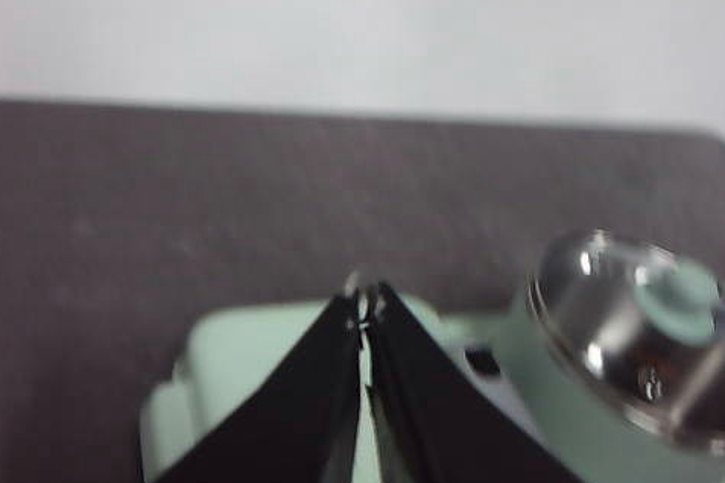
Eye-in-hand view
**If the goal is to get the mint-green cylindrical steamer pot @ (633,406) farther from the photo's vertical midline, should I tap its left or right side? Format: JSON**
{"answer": "left"}

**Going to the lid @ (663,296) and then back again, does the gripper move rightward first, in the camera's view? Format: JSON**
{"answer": "yes"}

